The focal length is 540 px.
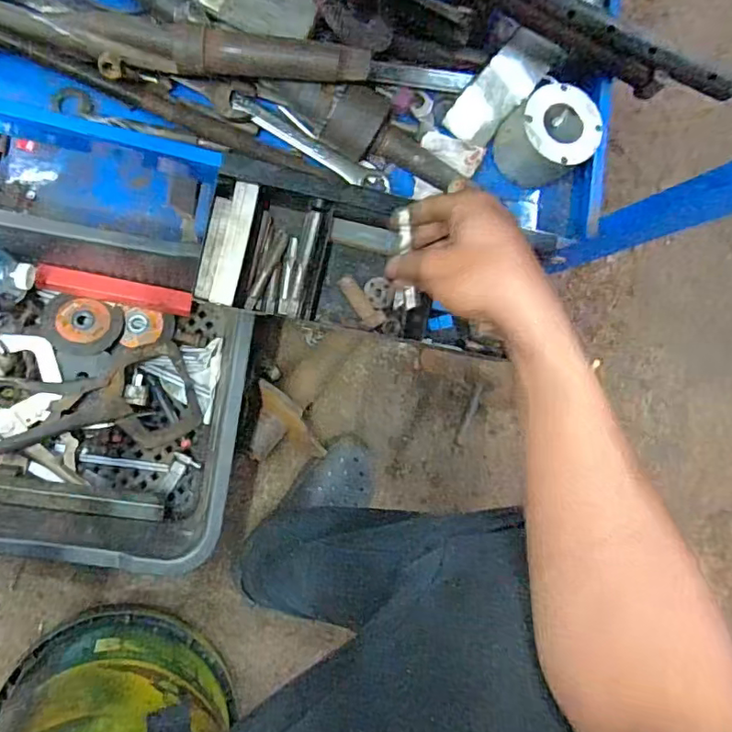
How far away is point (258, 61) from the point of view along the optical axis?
40.5cm

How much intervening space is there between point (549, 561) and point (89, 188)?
0.693 meters

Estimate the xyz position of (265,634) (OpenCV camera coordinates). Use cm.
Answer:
(-15.1, 39.1, 78.5)

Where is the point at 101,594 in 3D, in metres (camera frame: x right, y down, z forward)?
(-0.366, 0.314, 0.701)

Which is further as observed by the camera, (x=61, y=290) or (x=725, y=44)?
(x=725, y=44)

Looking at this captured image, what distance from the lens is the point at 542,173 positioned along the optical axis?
514 millimetres

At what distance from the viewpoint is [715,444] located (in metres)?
1.087

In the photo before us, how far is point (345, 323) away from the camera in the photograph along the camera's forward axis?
1.665 ft

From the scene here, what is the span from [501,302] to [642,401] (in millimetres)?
784

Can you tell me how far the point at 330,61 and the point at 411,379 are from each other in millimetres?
546

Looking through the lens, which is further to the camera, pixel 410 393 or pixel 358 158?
pixel 410 393

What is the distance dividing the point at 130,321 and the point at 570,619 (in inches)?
24.11

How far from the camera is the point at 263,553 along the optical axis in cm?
69.6

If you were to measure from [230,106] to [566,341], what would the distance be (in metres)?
0.323

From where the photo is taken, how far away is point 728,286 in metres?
1.093

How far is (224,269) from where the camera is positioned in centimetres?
42.9

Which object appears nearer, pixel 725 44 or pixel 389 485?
pixel 389 485

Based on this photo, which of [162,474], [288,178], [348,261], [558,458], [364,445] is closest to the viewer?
[558,458]

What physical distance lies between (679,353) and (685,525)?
0.307 meters

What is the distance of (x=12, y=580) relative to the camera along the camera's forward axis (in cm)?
66.3

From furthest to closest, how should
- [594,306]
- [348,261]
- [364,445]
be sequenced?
[594,306] → [364,445] → [348,261]

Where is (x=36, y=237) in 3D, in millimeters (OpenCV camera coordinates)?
(-429, -168, 638)

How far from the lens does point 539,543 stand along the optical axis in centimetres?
34.2
